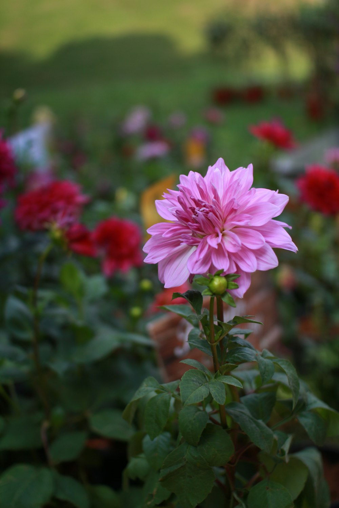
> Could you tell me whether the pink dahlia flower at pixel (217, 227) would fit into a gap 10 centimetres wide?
no
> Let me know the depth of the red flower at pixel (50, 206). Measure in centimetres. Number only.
86
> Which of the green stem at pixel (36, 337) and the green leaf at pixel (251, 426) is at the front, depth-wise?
green leaf
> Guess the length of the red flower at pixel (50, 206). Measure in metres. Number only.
0.10
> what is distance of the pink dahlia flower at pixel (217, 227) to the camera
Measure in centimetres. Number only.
55
